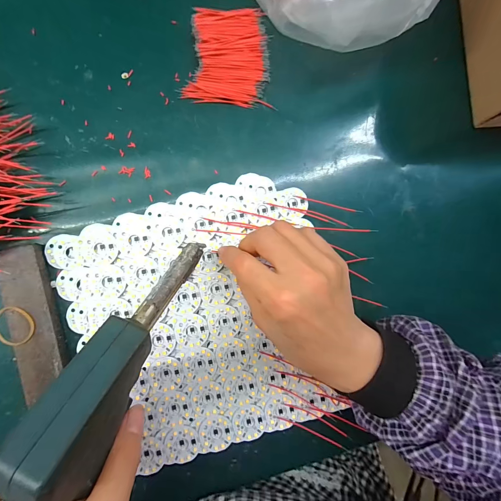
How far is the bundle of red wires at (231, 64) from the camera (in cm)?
28.3
